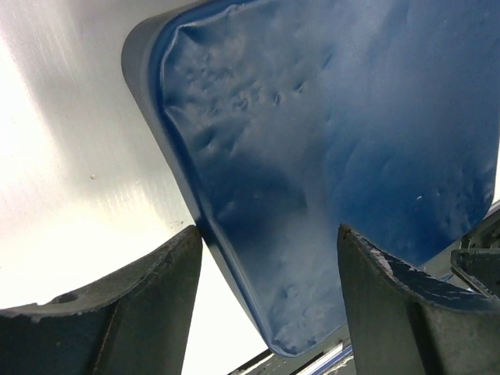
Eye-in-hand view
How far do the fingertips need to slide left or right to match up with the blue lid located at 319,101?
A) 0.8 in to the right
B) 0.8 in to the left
A
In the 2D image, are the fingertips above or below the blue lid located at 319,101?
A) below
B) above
A
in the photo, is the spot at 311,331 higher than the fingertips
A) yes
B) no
B
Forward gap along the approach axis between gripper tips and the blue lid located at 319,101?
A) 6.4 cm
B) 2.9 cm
B
